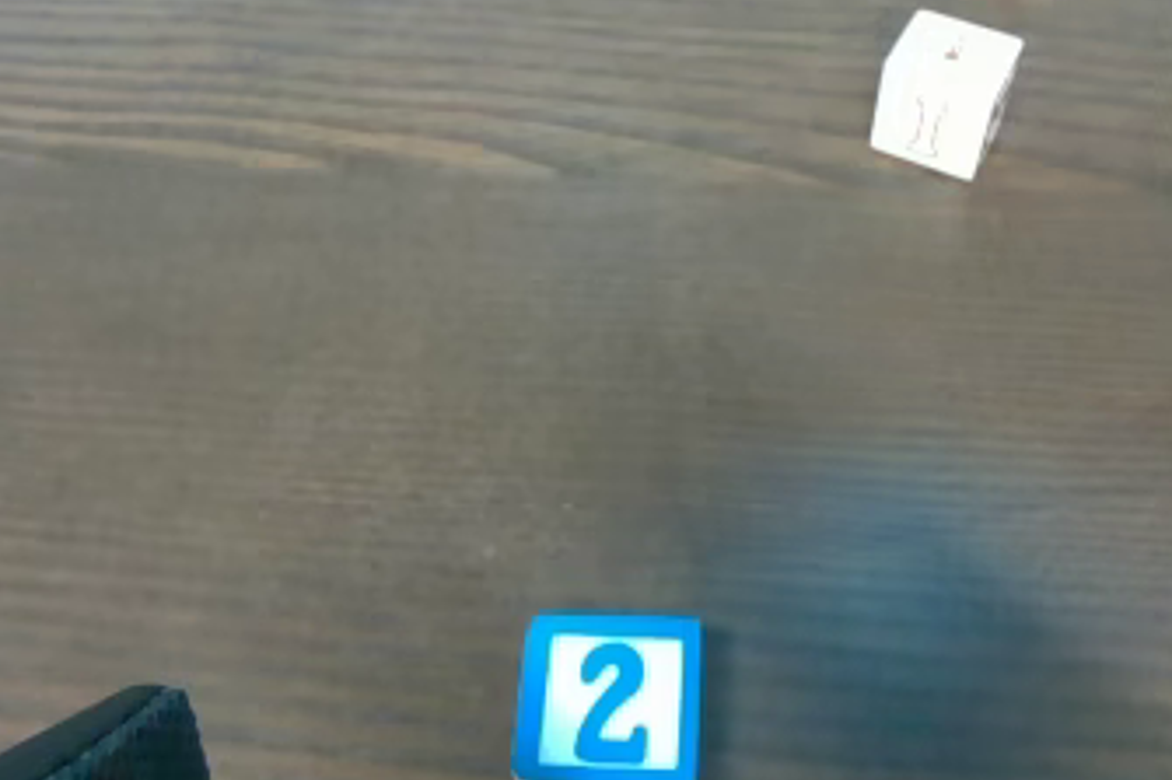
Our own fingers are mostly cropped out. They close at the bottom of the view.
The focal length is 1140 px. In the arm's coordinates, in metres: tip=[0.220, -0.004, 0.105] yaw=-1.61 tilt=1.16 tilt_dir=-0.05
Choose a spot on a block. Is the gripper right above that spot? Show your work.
Block: pixel (610, 666)
Going straight down, the gripper lands: below the image
Gap right in the image: about -0.014 m
Gap up in the image: about 0.046 m
Image right, in the arm's axes = (cos(yaw), sin(yaw)) = (cos(-1.61), sin(-1.61)) = (-0.039, -0.999)
Image up, in the arm's axes = (-sin(yaw), cos(yaw)) = (0.999, -0.039)
Move = gap right * image right + gap up * image up = -0.014 * (-0.039, -0.999) + 0.046 * (0.999, -0.039) = (0.046, 0.012) m
Target = tip + move = (0.220, -0.004) + (0.046, 0.012) = (0.266, 0.008) m
Length of the move = sqrt(0.046^2 + 0.012^2) = 0.048 m
Lined up (within 0.02 m)? 0.048 >= 0.02, so no
